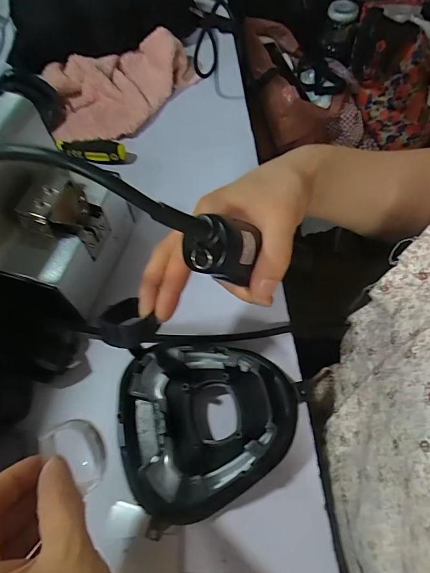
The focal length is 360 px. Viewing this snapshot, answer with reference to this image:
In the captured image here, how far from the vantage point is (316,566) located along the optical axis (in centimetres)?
26.6

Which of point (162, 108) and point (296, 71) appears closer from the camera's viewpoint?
point (162, 108)

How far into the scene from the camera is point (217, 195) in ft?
0.843

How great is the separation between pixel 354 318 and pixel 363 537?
0.505 ft

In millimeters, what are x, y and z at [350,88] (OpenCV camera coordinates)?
(318, -465, 851)

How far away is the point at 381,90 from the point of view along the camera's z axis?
81.6cm

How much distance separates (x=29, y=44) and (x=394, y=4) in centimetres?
79.6

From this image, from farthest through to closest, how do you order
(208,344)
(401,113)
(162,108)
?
(401,113)
(162,108)
(208,344)

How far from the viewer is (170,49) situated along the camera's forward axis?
489 millimetres

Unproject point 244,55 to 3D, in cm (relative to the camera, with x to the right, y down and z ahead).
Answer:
(5.6, -43.8, 68.6)

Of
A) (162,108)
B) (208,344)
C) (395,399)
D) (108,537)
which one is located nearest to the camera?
(395,399)

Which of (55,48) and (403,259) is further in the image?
(55,48)

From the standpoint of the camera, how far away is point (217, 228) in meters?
0.220

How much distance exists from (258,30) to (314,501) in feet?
2.900

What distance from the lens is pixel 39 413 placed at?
0.315m

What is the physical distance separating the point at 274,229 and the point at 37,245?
19.5 centimetres

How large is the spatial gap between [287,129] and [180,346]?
0.644 meters

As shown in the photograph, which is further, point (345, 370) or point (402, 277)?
point (345, 370)

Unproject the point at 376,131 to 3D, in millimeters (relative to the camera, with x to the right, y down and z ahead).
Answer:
(391, -375, 878)

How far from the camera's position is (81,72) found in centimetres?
48.0

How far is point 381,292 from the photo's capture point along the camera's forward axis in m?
0.256

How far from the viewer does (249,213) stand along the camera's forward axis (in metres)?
0.252

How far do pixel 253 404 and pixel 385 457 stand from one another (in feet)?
0.340
